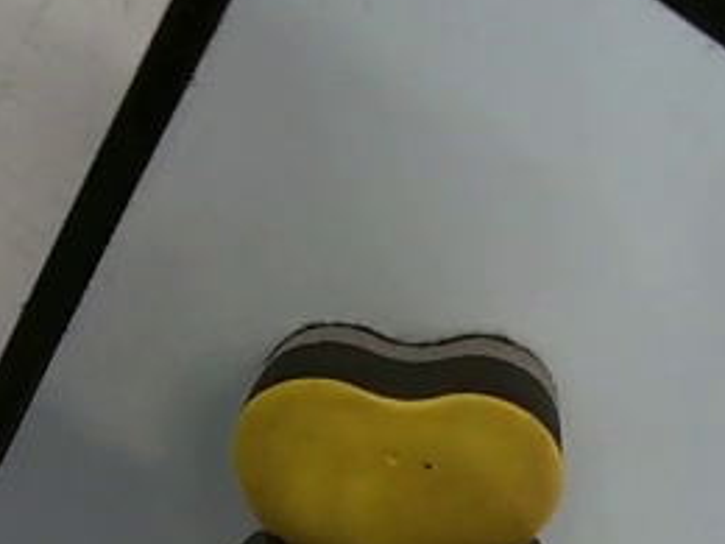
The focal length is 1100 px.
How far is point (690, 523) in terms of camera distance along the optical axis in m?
0.148

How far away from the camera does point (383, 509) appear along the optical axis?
0.132 m

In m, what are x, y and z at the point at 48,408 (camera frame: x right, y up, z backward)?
(-0.042, -0.018, -0.148)

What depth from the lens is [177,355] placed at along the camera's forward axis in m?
0.143

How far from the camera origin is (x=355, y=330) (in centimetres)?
14.0

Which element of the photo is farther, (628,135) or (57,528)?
(57,528)

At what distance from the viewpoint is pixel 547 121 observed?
4.93 inches

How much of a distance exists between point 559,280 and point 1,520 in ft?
0.285

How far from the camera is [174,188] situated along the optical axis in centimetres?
13.2

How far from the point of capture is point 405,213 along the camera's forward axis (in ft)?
0.432

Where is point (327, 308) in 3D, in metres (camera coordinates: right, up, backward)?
(-0.004, -0.005, -0.138)

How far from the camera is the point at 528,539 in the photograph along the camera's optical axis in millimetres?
132

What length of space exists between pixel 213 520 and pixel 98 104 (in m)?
0.128

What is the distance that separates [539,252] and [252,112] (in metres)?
0.037

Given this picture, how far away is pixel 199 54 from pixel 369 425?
45 mm

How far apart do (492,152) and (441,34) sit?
0.014 m

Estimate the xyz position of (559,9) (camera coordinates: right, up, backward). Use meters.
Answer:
(0.021, 0.027, -0.120)

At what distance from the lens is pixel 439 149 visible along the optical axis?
0.128 meters

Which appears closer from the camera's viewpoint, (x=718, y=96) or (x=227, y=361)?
(x=718, y=96)
